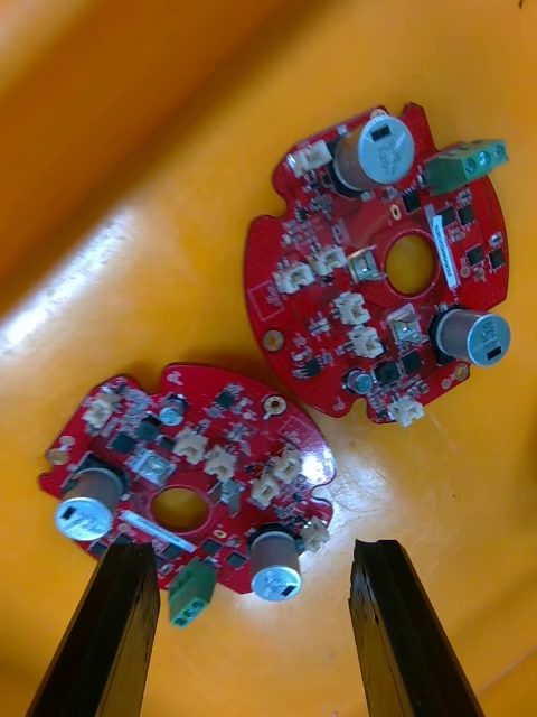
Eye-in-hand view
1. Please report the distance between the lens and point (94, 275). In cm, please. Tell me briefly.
From the viewpoint of this photo, point (94, 275) is 12.8 cm away.
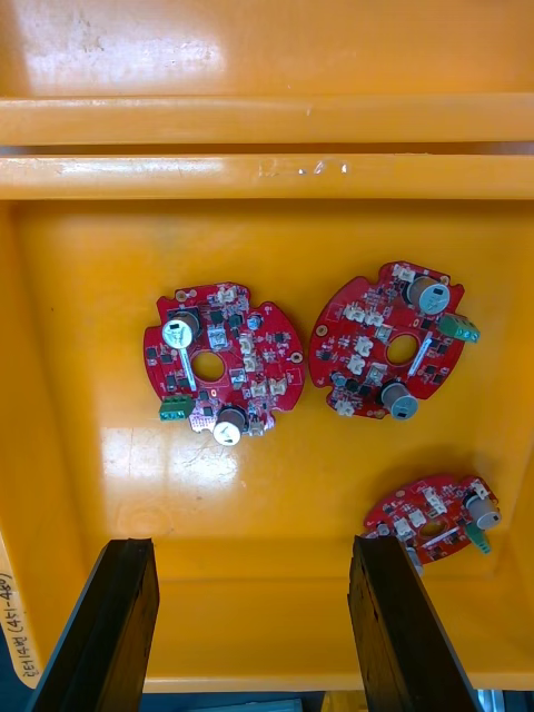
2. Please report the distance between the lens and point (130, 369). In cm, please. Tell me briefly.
From the viewpoint of this photo, point (130, 369) is 25.6 cm away.
